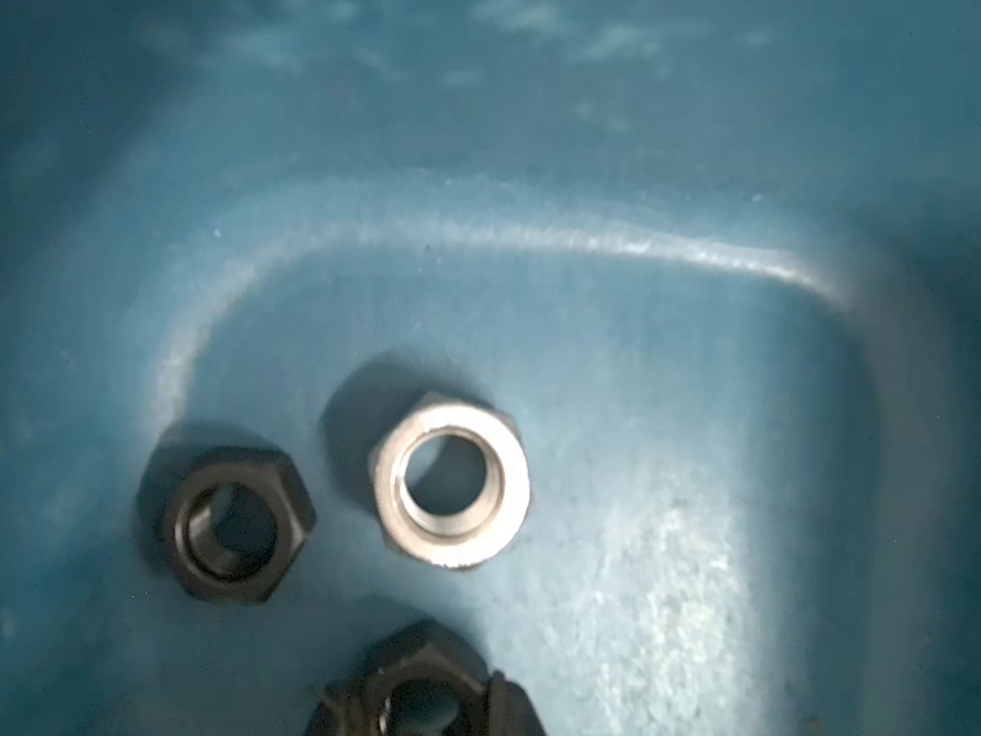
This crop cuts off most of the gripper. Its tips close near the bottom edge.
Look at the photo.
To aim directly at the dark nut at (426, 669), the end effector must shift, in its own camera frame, up.
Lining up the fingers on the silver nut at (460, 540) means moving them 5 millimetres right and 30 millimetres up.
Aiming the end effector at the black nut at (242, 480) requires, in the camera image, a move up.
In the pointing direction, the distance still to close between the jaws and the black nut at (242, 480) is 8 millimetres.
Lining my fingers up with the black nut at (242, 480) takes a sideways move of 28 millimetres left.
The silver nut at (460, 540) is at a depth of 87 millimetres.
